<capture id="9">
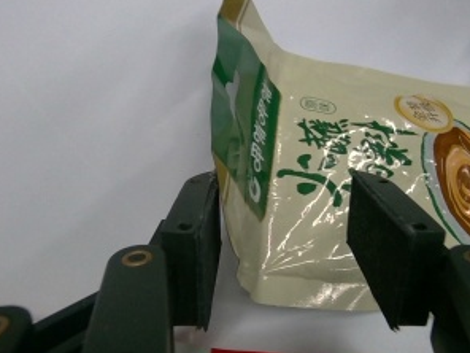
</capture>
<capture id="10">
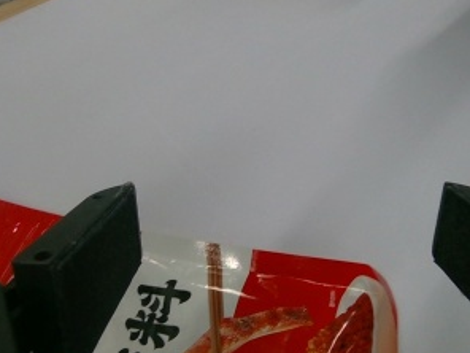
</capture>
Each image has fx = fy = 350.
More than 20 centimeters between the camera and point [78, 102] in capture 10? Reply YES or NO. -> YES
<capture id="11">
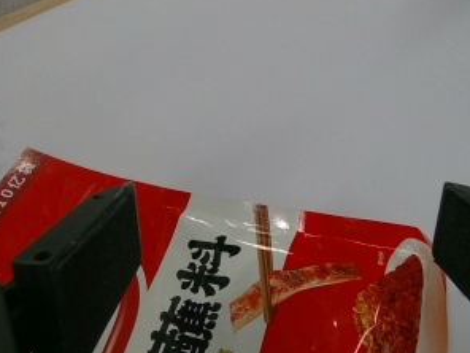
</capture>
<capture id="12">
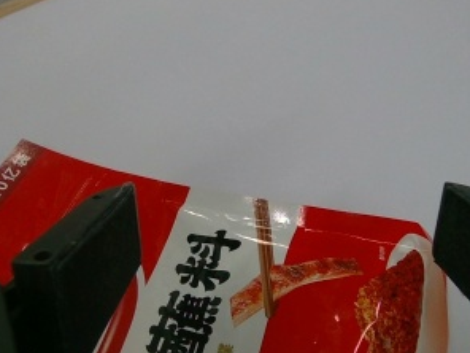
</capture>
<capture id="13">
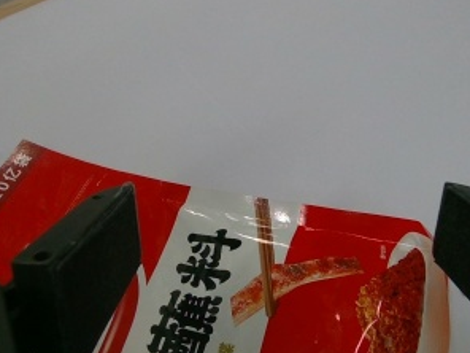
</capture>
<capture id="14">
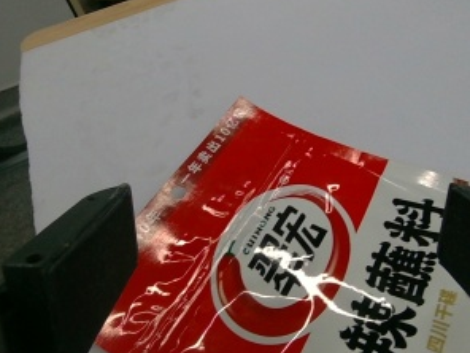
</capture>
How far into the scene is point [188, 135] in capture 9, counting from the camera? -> 15.4 centimeters
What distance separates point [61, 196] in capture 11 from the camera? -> 18.7 centimeters
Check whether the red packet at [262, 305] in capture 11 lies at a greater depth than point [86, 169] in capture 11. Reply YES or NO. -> NO
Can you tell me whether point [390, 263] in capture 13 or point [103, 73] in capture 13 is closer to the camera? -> point [390, 263] in capture 13
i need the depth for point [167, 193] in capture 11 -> 18.4 centimeters
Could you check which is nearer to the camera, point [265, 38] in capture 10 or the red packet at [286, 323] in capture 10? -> the red packet at [286, 323] in capture 10
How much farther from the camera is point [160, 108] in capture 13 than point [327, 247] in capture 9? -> 9.8 centimeters
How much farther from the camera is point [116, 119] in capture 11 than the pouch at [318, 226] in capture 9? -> 10.2 centimeters
